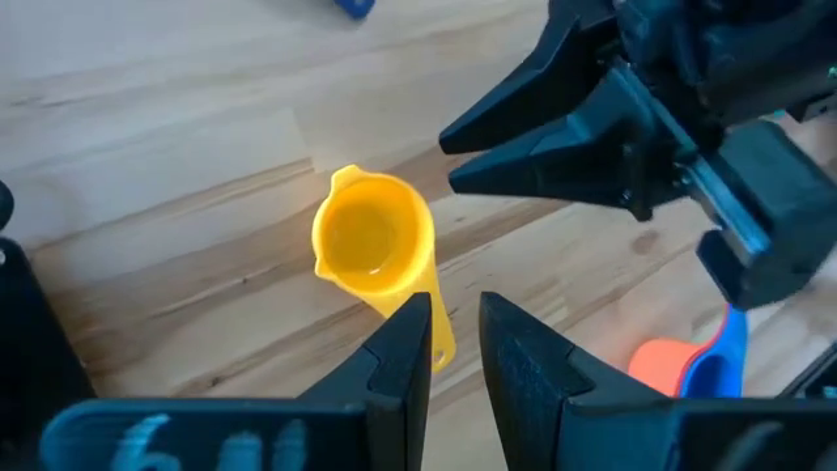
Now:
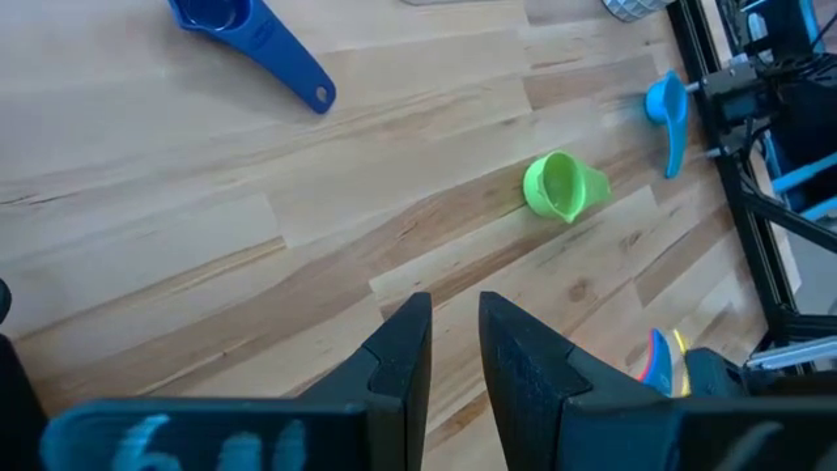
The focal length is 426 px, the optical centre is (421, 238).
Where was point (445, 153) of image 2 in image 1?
[500, 73]
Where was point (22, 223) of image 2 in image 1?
[31, 126]
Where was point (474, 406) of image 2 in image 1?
hidden
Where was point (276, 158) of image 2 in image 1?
[305, 69]
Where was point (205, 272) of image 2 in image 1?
[226, 192]
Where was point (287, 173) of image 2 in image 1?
[317, 86]
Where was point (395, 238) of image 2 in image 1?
[437, 168]
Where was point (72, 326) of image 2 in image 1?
[87, 240]
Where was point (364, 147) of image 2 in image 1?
[406, 61]
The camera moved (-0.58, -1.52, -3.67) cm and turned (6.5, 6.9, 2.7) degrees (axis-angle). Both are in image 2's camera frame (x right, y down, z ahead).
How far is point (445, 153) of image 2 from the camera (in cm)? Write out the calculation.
Match in image 1: (500, 73)
Lens distortion: small
Corrected for the turn = (500, 73) rotated by (-6.5, -6.9, -2.7) degrees = (440, 126)
Shift in y = 126 - 153 = -27 px
Pixels from centre = 126 - 238 = -112 px
Depth = (focal length * move down - pixels from centre * move ahead) / shift = (426 * (-1.52) - (-112) * (-3.67)) / (-27) = (-647.52 - 411.04) / (-27) = -1058.56 / (-27) = 39.2 cm
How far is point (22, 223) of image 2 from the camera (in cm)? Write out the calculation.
Match in image 1: (31, 126)
Lens distortion: small
Corrected for the turn = (31, 126) rotated by (-6.5, -6.9, -2.7) degrees = (-69, 187)
Shift in x = -69 - 22 = -91 px
Pixels from centre = -69 - 421 = -490 px
Depth = (focal length * move right - pixels from centre * move ahead) / shift = (426 * (-0.58) - (-490) * (-3.67)) / (-91) = (-247.08 - 1798.3) / (-91) = -2045.38 / (-91) = 22.5 cm
